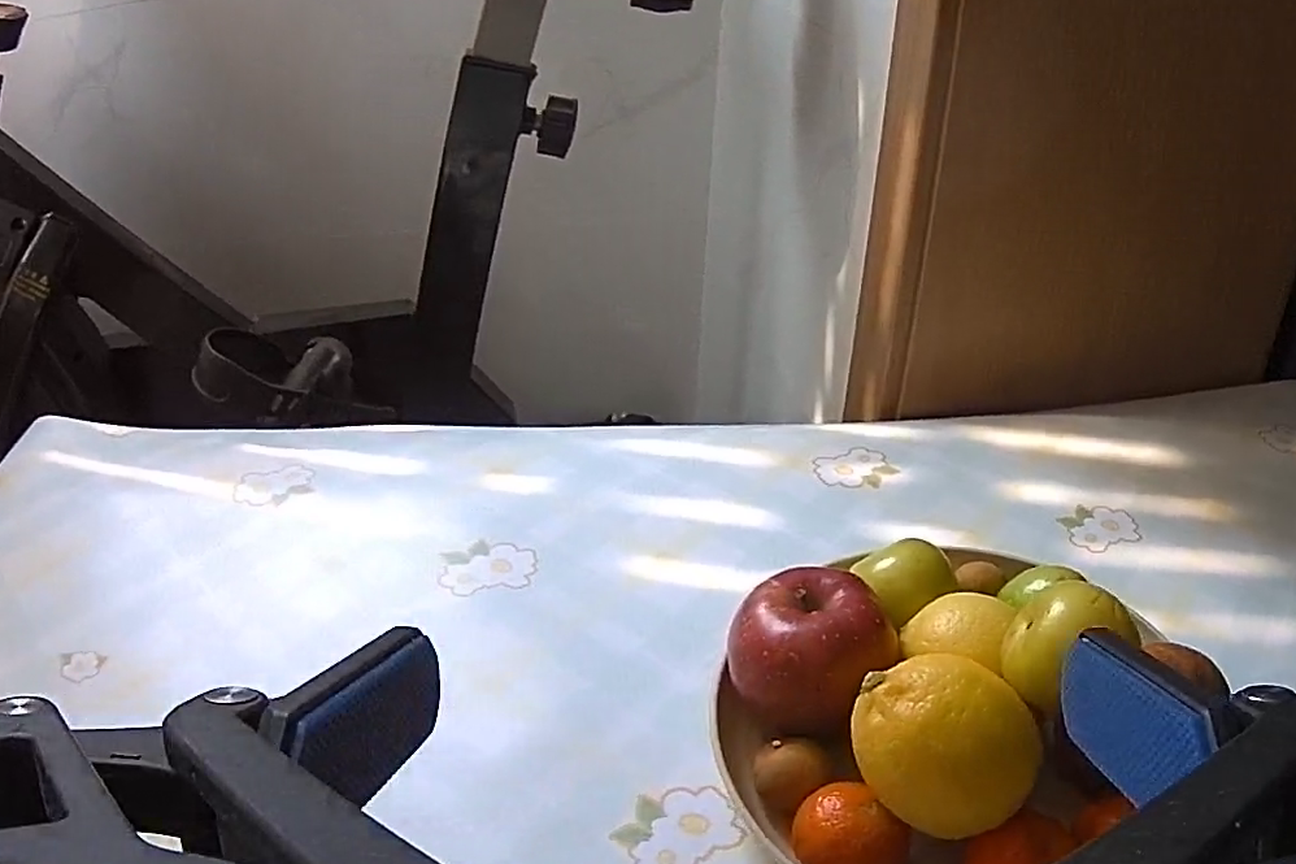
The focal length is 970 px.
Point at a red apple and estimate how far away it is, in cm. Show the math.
Position in the image: (812, 633)
Edges: (756, 713), (860, 579)
Size in pixels = √((860 - 756)² + (713 - 579)²) = 170 px
Actual size ≈ 6.1 cm
Depth = focal length × actual size / size in pixels = 970 × 6.1 / 170 = 34.8 cm
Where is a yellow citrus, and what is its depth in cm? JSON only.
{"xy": [942, 739], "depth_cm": 27.5}
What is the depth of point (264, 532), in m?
0.43
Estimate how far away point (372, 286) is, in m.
1.09
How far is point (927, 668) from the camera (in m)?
0.29
